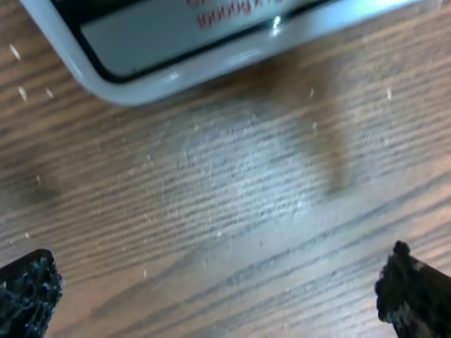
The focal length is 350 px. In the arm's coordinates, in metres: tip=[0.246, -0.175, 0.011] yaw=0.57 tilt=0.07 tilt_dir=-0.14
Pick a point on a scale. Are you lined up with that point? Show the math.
Scale: at (154, 21)
Where the gripper would land: (220, 218)
Error right in the picture ≈ -0.013 m
Error up in the picture ≈ 0.065 m
Picture right, in the arm's axes = (cos(yaw), sin(yaw)) = (cos(0.57), sin(0.57)) = (0.842, 0.540)
Picture up, in the arm's axes = (-sin(yaw), cos(yaw)) = (-0.540, 0.842)
Move = error right × picture right + error up × picture up = -0.013 × (0.842, 0.540) + 0.065 × (-0.540, 0.842) = (-0.046, 0.048) m
Goal = tip + move = (0.246, -0.175) + (-0.046, 0.048) = (0.200, -0.127) m
Distance to move = √((-0.046)² + 0.048²) = 0.066 m
Lined up (within 0.02 m)? 0.066 ≥ 0.02, so no
